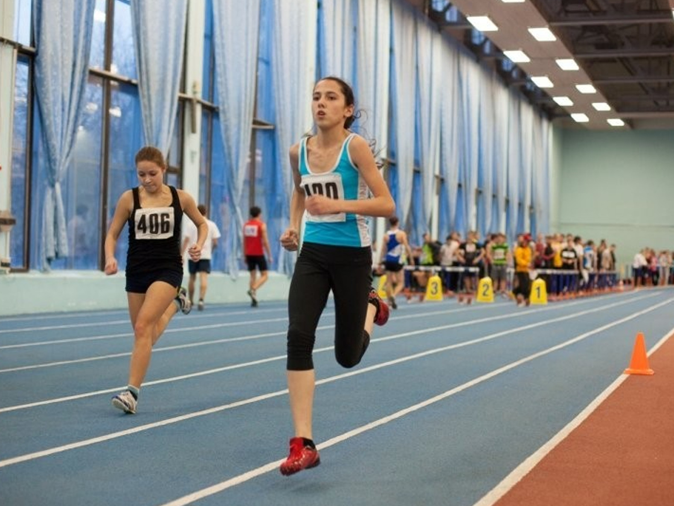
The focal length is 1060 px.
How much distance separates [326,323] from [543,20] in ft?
46.0

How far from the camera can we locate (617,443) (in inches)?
222

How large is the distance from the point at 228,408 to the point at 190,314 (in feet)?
31.4

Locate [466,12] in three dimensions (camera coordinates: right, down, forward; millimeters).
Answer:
(3136, -5798, 25540)

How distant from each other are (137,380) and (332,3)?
18696 mm

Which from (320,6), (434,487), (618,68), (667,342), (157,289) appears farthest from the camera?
(618,68)

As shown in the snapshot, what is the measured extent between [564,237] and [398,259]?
19.4 metres

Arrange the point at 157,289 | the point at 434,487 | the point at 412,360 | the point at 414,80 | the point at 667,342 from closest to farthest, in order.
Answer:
the point at 434,487, the point at 157,289, the point at 412,360, the point at 667,342, the point at 414,80

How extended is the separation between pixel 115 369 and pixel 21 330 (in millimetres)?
3822

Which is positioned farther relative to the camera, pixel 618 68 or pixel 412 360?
pixel 618 68

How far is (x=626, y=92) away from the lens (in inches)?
1812

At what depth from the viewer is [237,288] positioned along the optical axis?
66.2 feet

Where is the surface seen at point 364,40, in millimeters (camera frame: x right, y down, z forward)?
(681, -5158, 25772)

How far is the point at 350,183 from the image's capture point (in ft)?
15.6

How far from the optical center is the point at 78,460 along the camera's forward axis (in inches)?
193

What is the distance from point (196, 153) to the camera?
1898 centimetres

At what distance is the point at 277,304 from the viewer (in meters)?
20.0

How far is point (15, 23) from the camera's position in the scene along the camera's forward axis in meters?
14.6

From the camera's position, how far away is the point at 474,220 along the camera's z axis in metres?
37.1

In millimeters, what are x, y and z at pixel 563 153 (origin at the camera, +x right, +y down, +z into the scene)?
(11207, -4922, 52245)

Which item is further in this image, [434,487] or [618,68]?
[618,68]

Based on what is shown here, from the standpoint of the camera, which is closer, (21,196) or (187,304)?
(187,304)

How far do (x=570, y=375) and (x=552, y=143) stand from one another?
42601 mm
